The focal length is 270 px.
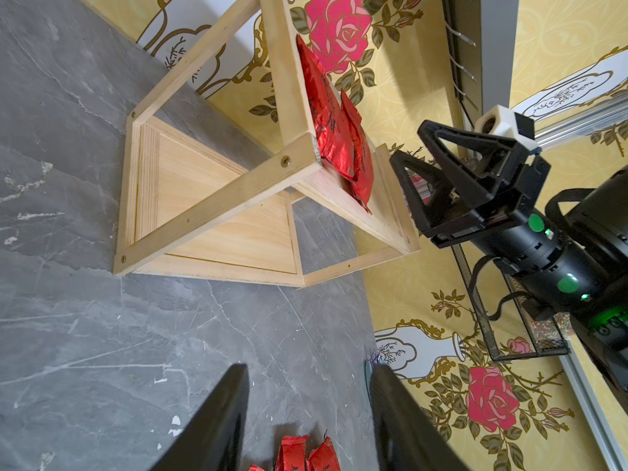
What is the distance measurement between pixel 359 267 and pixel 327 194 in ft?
0.902

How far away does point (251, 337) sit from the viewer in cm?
37.5

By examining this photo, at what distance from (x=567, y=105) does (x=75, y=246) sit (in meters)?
0.975

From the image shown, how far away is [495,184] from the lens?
21.0 centimetres

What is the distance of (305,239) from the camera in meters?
0.601

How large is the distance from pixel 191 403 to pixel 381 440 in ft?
0.881

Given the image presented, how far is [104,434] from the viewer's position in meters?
0.211

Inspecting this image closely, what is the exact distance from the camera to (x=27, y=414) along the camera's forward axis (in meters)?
0.179

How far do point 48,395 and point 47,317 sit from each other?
53 millimetres

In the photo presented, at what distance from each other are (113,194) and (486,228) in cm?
35.8

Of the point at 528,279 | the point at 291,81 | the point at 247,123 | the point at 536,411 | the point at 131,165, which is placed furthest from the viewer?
the point at 536,411

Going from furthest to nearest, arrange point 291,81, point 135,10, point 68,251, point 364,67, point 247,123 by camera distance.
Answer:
point 247,123
point 364,67
point 135,10
point 68,251
point 291,81

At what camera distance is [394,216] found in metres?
0.383

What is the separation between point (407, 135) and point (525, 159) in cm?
47.2

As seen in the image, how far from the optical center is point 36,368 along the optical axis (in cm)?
18.9

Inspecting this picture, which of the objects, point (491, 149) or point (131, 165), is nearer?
point (491, 149)

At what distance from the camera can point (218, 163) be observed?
15.31 inches

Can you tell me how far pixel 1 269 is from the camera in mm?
186

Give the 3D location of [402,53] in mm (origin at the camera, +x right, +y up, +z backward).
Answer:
(155, 301, -470)

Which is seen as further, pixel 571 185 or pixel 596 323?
pixel 571 185

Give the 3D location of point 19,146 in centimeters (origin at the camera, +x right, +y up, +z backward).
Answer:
(-24.8, 7.0, -21.5)

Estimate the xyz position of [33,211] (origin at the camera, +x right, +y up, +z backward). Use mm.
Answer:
(-230, 18, -211)

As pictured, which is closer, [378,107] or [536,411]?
[378,107]
